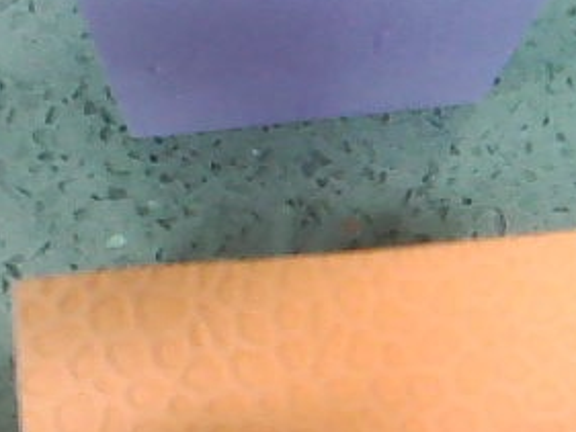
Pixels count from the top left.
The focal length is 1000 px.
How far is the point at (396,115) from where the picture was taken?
171 millimeters
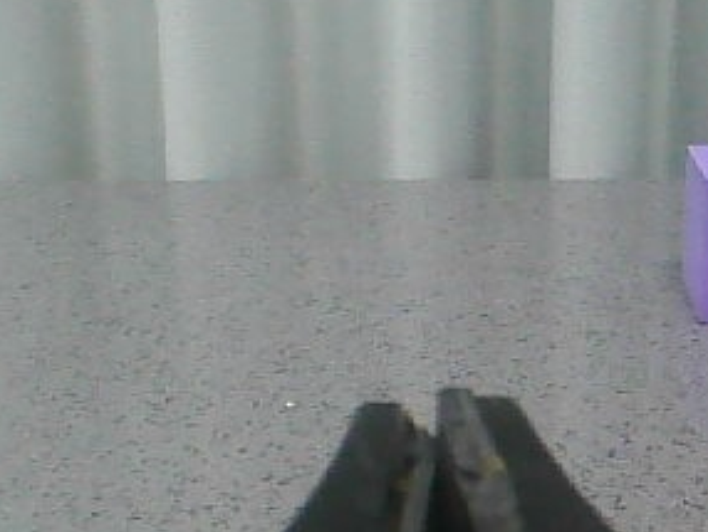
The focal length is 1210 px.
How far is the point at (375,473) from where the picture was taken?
103 millimeters
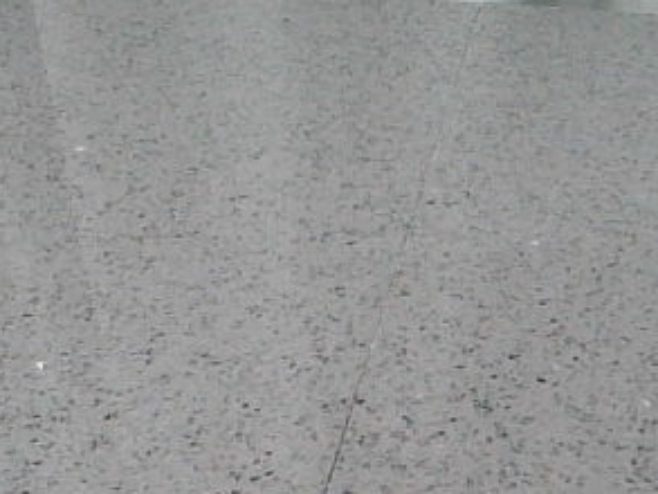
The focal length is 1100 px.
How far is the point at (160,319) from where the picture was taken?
397 millimeters
